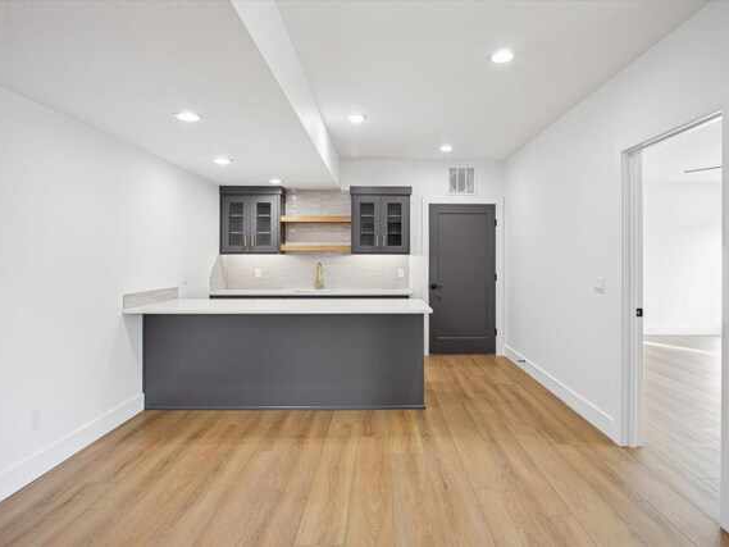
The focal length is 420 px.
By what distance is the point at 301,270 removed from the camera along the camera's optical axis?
19.4ft

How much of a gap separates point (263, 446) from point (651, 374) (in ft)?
14.2

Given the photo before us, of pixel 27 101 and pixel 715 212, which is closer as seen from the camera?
pixel 27 101

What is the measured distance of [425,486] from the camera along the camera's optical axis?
2409mm

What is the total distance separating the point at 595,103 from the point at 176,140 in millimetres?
3356

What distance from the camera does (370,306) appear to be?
11.9 ft

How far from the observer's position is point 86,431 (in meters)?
3.05

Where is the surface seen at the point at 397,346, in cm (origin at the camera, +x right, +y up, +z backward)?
(30, -64, -371)

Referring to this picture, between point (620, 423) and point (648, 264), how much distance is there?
5501mm

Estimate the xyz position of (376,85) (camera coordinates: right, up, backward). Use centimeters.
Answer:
(9, 144, -325)

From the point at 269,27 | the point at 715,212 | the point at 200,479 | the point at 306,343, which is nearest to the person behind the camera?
the point at 269,27

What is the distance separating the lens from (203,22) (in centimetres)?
170

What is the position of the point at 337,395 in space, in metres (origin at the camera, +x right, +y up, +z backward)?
(-0.23, -1.06, -3.72)

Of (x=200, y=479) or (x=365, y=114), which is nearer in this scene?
(x=200, y=479)

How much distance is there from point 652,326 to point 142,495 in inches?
312

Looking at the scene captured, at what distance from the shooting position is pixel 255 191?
5556 millimetres

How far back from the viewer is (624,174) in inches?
114

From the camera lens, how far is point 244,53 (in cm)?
196

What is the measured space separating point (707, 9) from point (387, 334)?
2.94m

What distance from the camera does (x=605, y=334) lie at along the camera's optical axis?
3.10m

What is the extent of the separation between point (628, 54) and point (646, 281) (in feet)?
19.1

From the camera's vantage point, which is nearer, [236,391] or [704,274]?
[236,391]

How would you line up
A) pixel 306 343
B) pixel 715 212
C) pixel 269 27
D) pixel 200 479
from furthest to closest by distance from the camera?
pixel 715 212 > pixel 306 343 > pixel 200 479 > pixel 269 27
